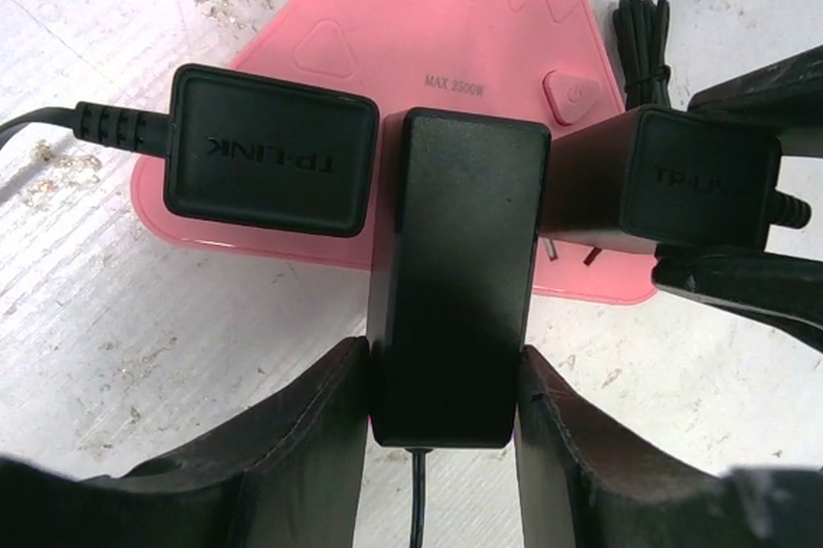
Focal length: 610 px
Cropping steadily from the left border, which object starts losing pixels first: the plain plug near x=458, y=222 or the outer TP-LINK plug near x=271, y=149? the outer TP-LINK plug
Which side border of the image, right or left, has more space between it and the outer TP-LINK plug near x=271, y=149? right
